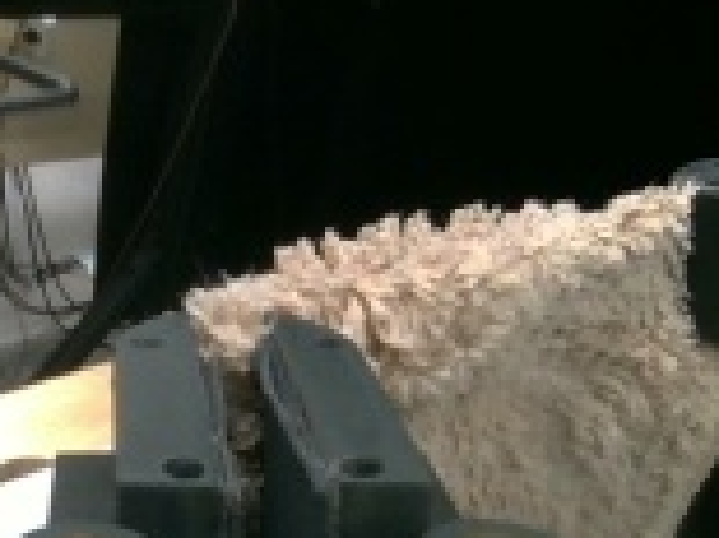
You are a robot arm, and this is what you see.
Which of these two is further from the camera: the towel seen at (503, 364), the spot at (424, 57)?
the spot at (424, 57)
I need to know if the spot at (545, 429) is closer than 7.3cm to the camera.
no
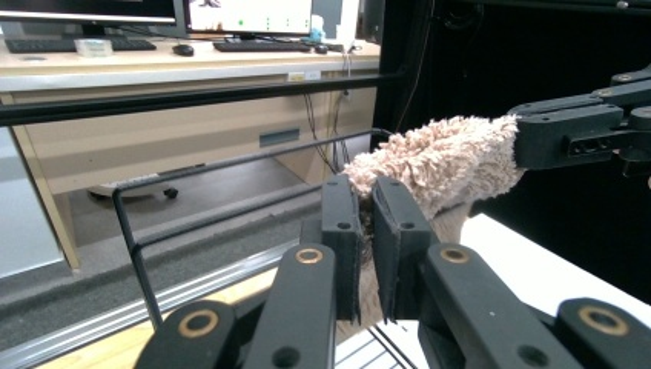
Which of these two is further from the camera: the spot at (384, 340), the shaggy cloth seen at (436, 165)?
the spot at (384, 340)
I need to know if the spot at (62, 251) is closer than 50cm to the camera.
no
